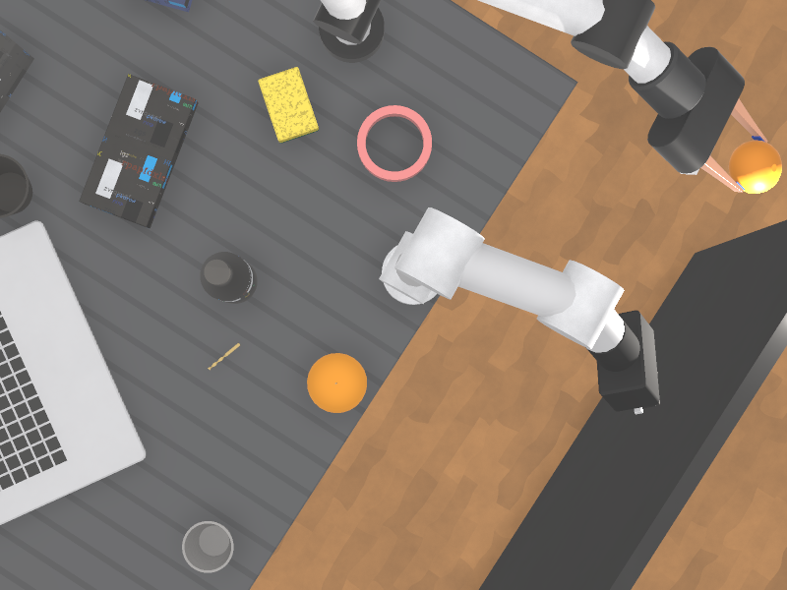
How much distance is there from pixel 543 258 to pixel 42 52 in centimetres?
110.1

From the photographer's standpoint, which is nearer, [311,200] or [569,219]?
[311,200]

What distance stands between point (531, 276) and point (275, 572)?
58.62 inches

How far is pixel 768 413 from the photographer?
3.06m

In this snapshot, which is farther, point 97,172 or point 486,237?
point 486,237

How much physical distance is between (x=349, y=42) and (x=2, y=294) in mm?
559

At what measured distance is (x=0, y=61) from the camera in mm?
2153

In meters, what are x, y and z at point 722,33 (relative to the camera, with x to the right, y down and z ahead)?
(0.587, -0.466, 3.082)

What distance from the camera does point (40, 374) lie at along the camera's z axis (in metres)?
2.25

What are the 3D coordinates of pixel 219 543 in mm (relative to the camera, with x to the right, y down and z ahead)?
(-226, 324, 2253)

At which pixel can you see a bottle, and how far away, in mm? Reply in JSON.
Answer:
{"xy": [228, 277], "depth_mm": 2047}

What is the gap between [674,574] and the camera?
9.989 ft

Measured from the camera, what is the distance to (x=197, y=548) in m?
2.24

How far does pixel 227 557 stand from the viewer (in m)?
2.19

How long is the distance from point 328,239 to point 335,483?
87.8cm

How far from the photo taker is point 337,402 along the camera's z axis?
2.20 m

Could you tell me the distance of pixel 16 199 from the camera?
2.27 metres
